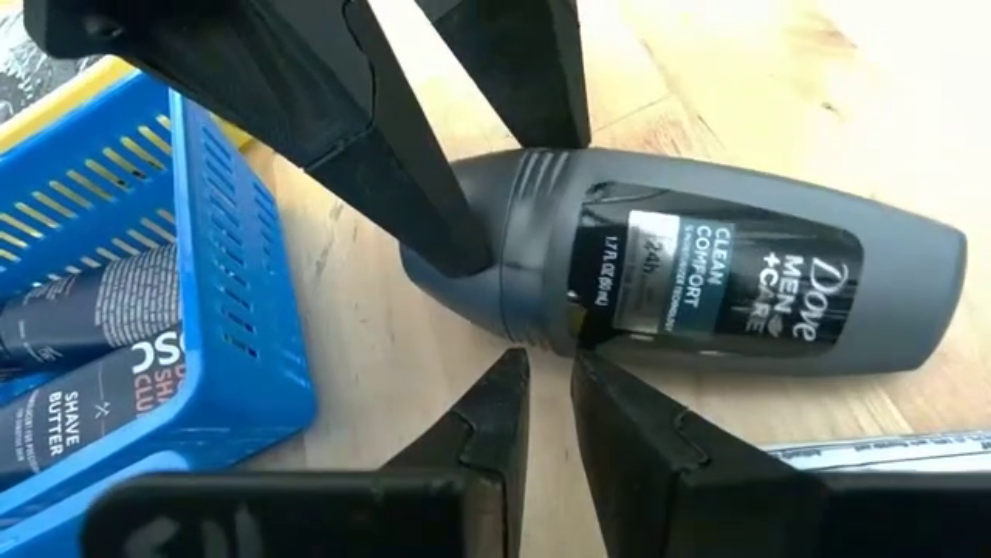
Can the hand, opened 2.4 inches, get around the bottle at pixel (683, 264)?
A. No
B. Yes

B. Yes

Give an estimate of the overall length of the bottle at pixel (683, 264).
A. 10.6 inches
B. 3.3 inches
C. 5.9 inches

B. 3.3 inches

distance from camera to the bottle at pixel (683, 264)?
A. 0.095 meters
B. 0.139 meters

A. 0.095 meters

